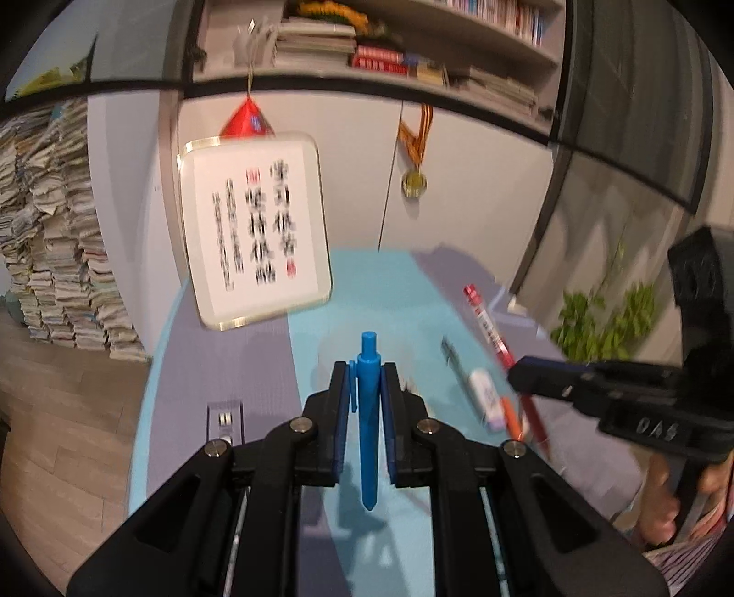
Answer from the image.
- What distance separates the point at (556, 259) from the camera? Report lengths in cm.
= 82.3
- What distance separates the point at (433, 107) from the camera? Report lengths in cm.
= 55.4
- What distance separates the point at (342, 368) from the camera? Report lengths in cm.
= 11.3
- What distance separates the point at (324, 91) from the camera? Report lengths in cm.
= 49.3
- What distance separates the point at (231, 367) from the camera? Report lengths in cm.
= 28.8
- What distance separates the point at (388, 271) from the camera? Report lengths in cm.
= 49.9
